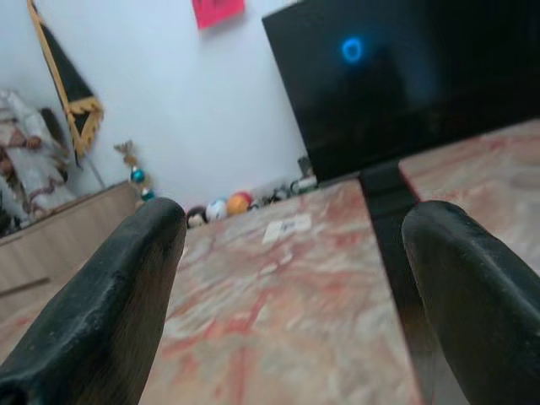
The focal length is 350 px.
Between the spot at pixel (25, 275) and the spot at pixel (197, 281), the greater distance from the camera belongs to the spot at pixel (25, 275).
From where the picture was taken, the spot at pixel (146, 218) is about 8.5 centimetres away.
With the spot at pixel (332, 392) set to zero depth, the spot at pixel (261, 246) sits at 35.6 centimetres.
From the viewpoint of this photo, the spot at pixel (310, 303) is 40.6 centimetres away.
